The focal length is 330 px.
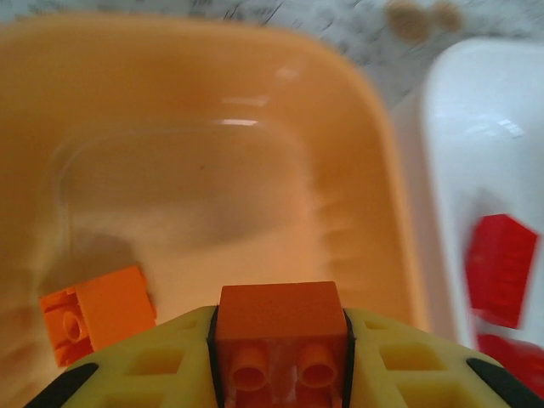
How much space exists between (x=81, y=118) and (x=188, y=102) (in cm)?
4.9

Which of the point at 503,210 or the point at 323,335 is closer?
the point at 323,335

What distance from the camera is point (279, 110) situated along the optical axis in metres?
0.172

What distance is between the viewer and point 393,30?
0.238 metres

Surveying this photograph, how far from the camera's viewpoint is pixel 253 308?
0.260 ft

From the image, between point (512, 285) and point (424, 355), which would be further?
point (512, 285)

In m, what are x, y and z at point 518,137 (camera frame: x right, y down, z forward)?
(0.182, -0.050, 0.245)

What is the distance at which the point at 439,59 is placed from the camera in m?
0.160

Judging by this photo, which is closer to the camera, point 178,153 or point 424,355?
point 424,355

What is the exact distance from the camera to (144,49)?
12.7 cm

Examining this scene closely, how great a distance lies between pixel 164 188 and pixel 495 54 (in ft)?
0.621

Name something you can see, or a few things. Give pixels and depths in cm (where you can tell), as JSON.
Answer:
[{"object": "orange brick", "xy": [280, 313], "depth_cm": 7.8}, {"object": "orange tub", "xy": [375, 178], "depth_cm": 14.7}, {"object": "white tub", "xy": [442, 153]}, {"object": "loose orange block", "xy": [98, 313], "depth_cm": 13.1}]

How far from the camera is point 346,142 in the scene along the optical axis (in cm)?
15.8

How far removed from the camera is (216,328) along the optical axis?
0.077 m

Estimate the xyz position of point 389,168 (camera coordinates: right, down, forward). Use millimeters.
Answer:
(48, -15, 139)

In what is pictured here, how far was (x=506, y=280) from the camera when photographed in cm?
19.9

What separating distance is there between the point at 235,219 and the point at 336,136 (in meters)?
0.068

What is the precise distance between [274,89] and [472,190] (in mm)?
162
